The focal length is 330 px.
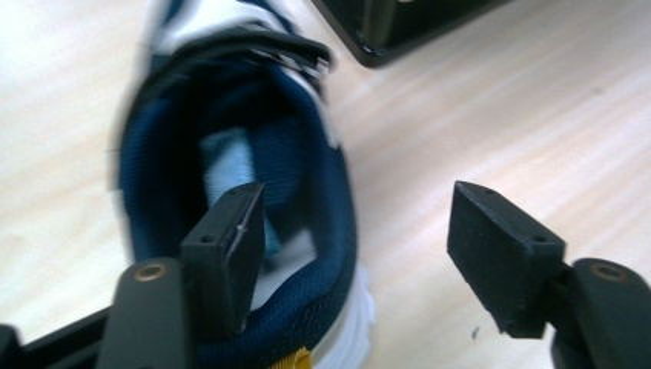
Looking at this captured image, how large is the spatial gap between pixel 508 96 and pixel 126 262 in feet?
0.806

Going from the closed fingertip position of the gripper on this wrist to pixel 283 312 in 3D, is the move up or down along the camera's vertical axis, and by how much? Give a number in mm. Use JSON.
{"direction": "down", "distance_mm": 31}

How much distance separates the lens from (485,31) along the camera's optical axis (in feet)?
0.741

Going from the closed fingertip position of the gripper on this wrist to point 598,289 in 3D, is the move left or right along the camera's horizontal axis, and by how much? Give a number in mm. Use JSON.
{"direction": "right", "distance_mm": 40}

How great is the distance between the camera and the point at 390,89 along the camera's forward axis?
0.693 ft

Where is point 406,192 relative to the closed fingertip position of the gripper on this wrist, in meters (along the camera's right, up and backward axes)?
(0.036, 0.003, -0.076)

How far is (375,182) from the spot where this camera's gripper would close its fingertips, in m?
0.081

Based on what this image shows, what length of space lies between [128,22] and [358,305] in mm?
237

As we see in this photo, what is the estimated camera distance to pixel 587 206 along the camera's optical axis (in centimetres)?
18.7

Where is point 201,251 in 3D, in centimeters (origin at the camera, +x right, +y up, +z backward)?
(-2.5, -1.3, -6.7)

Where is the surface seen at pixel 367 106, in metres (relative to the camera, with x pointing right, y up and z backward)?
(0.026, 0.048, -0.207)

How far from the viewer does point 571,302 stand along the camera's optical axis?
0.205ft

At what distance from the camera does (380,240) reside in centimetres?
18.1

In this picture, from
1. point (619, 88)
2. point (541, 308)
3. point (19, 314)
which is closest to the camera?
point (541, 308)

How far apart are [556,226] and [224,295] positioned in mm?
188

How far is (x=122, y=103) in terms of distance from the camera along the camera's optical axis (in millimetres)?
206

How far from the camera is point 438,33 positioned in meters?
0.217

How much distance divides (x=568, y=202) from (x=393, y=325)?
0.122 meters

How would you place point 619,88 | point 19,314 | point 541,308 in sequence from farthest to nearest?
point 619,88 → point 19,314 → point 541,308

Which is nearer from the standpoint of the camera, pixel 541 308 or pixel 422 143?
pixel 541 308

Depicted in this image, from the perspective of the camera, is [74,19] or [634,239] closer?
[634,239]

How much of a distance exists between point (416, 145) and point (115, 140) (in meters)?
0.180

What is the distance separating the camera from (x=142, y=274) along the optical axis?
64mm

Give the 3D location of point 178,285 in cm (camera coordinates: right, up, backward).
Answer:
(-2.7, -1.9, -6.1)

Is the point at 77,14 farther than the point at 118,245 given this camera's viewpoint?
Yes

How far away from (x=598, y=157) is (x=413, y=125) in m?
0.110

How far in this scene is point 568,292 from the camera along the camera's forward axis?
64 millimetres
